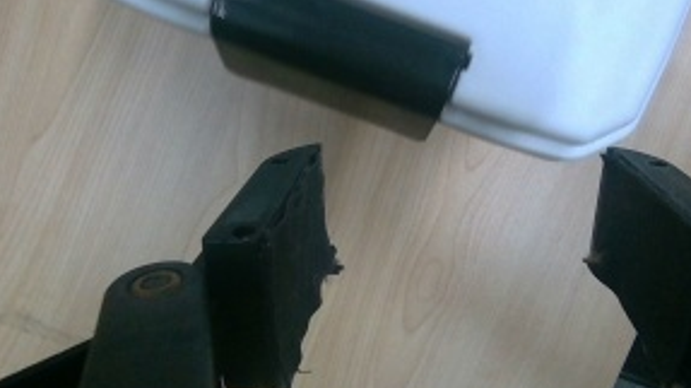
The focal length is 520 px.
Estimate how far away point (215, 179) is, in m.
0.287
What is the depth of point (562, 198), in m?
0.292
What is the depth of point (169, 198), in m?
0.288
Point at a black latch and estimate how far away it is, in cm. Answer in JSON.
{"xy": [331, 42], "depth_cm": 13.8}
